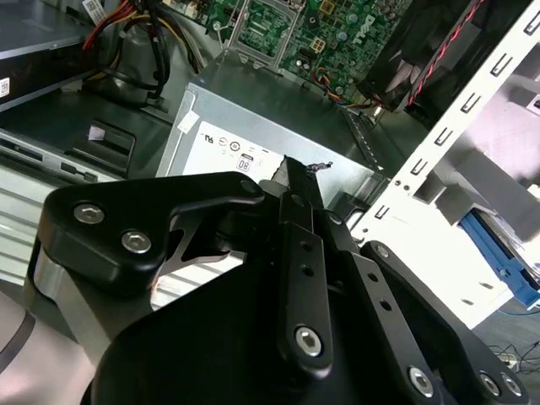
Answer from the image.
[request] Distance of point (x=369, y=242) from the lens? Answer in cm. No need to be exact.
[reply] 12 centimetres.
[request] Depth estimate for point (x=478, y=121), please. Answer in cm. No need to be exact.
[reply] 35 centimetres.
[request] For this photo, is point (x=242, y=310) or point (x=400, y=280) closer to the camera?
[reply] Point (x=242, y=310).
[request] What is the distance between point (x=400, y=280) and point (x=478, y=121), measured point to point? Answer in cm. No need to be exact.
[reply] 33 centimetres.
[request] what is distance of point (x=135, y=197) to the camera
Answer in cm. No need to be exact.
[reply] 9 centimetres.
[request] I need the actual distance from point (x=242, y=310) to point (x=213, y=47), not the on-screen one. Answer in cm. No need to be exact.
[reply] 31 centimetres.
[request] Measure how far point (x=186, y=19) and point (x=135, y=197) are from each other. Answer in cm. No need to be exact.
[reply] 28 centimetres.
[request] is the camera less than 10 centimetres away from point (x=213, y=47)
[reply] No.
